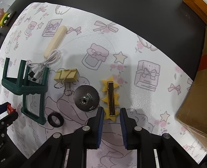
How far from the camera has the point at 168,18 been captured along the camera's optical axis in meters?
0.125

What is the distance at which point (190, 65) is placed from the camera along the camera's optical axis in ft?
0.391

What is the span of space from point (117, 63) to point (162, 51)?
0.252 ft

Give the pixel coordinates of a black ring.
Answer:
[55, 120]

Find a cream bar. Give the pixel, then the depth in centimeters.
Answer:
(56,41), 13.4 centimeters

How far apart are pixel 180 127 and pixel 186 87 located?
0.073 meters

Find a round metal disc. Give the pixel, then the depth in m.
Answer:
(86,98), 0.124 m

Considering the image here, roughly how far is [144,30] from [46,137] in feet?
0.837

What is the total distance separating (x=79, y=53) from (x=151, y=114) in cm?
14.0

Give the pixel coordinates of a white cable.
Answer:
(43, 65)

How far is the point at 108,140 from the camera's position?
0.128 metres

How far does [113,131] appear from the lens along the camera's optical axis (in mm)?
128

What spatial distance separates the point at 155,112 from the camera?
12.4 cm

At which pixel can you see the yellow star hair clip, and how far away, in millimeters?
(110, 98), 123 millimeters

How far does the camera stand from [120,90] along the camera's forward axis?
12.9cm

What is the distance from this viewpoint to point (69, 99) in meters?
0.134

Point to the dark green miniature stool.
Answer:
(26, 86)

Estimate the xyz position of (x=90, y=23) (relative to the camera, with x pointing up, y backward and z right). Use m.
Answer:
(0.100, -0.135, -0.023)

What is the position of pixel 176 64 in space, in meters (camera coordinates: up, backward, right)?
(0.033, -0.122, 0.118)

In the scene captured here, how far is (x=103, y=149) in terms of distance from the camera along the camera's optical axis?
0.128 meters
